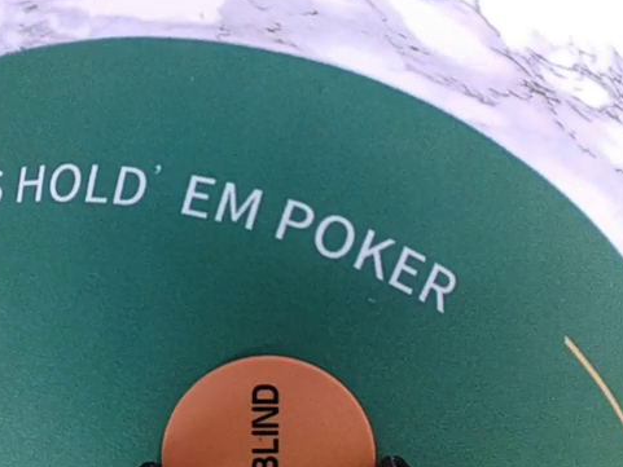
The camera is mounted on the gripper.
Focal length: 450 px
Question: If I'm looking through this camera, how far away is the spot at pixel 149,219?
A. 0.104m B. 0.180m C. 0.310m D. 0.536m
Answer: A.

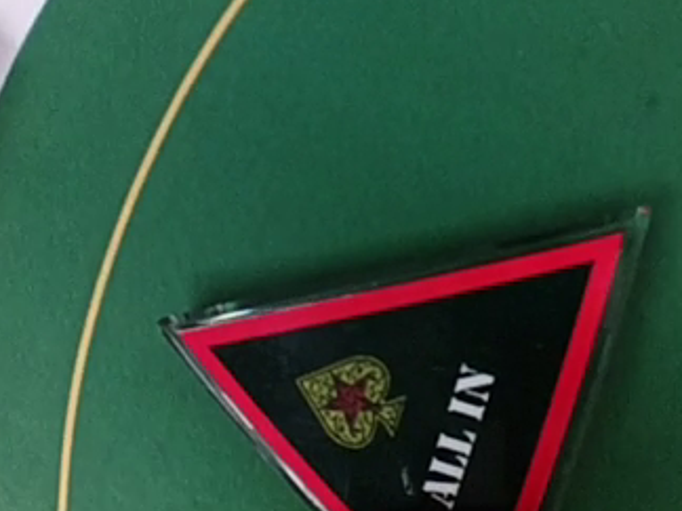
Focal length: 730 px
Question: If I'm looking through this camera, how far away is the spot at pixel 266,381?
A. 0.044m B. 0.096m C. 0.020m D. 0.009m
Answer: B.

